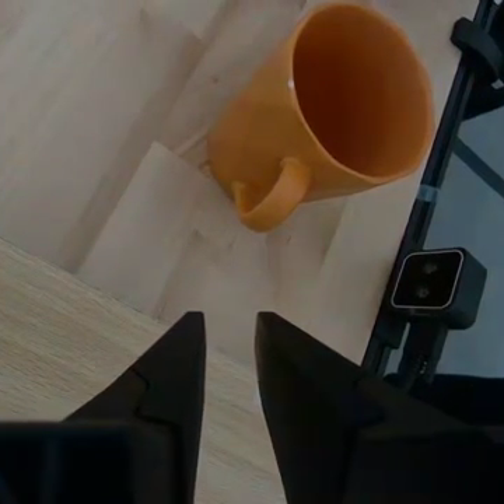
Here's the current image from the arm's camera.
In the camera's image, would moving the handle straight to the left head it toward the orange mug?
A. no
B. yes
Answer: A.
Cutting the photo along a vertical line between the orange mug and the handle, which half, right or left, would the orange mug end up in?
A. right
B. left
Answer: A.
